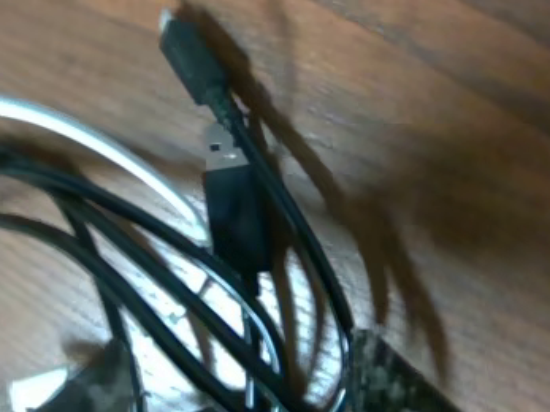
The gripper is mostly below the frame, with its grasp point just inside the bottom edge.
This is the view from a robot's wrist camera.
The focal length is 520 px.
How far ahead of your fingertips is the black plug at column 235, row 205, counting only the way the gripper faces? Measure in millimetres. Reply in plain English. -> Ignoring sideways offset, the black plug at column 235, row 205 is ahead of the fingertips along the approach axis by 47 mm.
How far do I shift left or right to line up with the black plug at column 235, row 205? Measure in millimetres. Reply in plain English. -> For the fingers to line up with the black plug at column 235, row 205, the hand should shift 2 mm to the right.
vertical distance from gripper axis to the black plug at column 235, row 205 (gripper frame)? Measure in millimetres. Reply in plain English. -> The gripper's vertical error to the black plug at column 235, row 205, expressed in its own frame, is 16 mm up.
